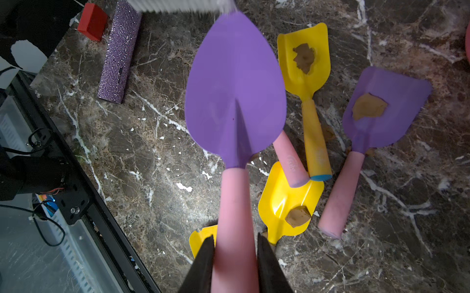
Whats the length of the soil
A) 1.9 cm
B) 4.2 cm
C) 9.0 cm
B
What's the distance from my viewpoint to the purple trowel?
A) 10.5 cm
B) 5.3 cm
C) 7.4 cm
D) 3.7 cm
A
